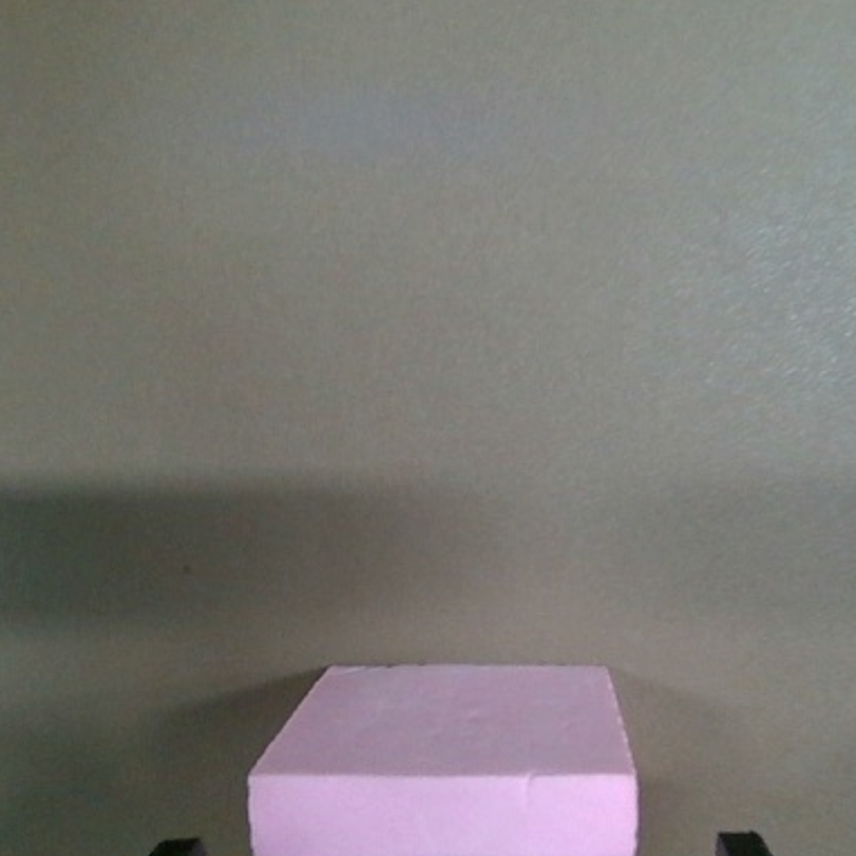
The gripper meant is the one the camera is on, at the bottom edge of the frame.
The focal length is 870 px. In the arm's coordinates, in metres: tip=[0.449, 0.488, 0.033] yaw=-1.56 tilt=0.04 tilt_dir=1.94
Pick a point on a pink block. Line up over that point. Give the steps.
Pink block: at (445, 854)
Going straight down, the gripper lands at: (464, 848)
Gap right in the picture ≈ 0.000 m
Gap up in the picture ≈ 0.014 m
Picture right, in the arm's axes = (cos(yaw), sin(yaw)) = (cos(-1.56), sin(-1.56)) = (0.011, -1.000)
Picture up, in the arm's axes = (-sin(yaw), cos(yaw)) = (1.000, 0.011)
Move = gap right · picture right + gap up · picture up = 0.000 · (0.011, -1.000) + 0.014 · (1.000, 0.011) = (0.014, 0.000) m
Goal = tip + move = (0.449, 0.488) + (0.014, 0.000) = (0.463, 0.488) m
Length of the move = √(0.014² + 0.000²) = 0.014 m
Lined up already (within 0.02 m)? 0.014 < 0.02, so yes
